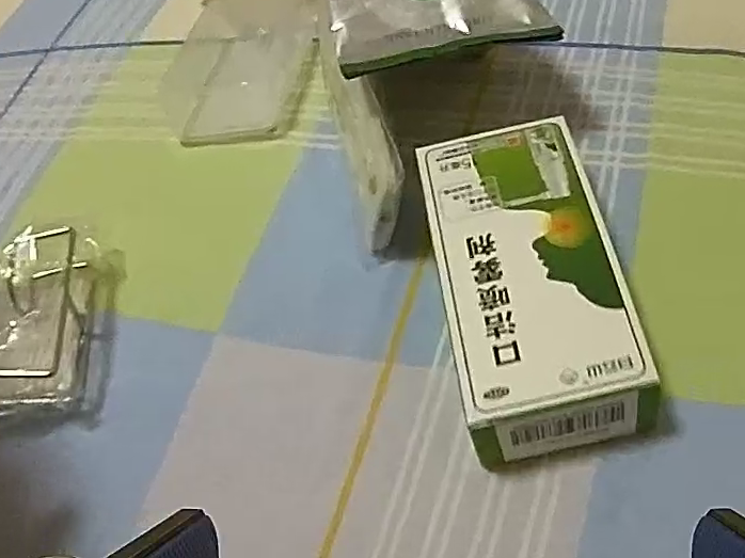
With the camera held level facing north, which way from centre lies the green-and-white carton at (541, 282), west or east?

east

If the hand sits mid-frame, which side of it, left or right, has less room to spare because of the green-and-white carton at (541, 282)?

right

